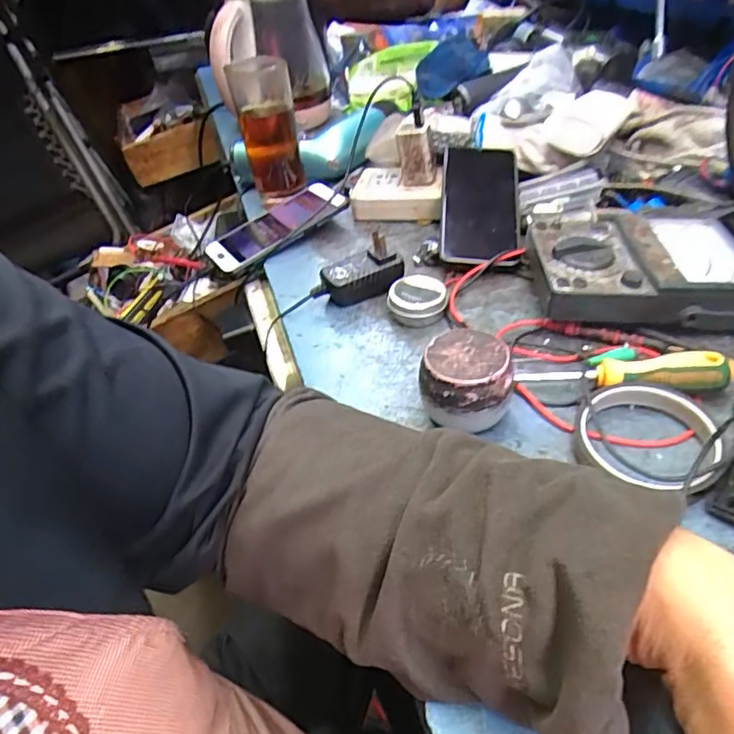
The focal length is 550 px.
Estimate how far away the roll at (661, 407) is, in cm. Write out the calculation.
Edges: (572, 442), (723, 443)
Actual span ≈ 9.8 cm
Span in the image = sqrt((723 - 572)^2 + (443 - 442)^2) = 151 px
Distance = focal length * actual span / span in the image = 550 * 9.8 / 151 = 35.7 cm
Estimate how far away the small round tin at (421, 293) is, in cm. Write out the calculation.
Edges: (387, 296), (447, 296)
Actual span ≈ 5.2 cm
Span in the image = 447 - 387 = 60 px
Distance = focal length * actual span / span in the image = 550 * 5.2 / 60 = 47.7 cm
